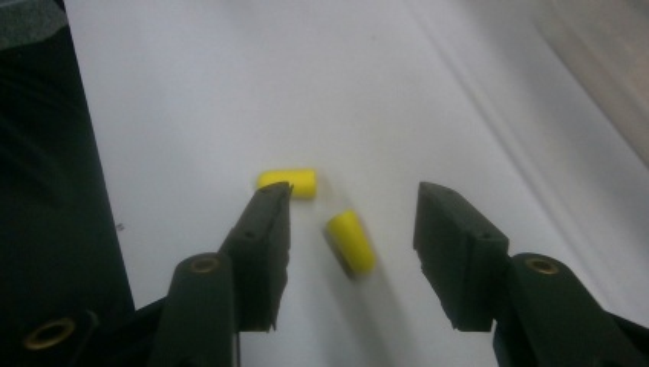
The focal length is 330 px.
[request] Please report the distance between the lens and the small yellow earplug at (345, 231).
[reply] 5.3 inches
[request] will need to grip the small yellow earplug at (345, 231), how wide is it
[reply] 0.4 inches
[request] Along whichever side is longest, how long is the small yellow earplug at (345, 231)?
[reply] 1.0 inches
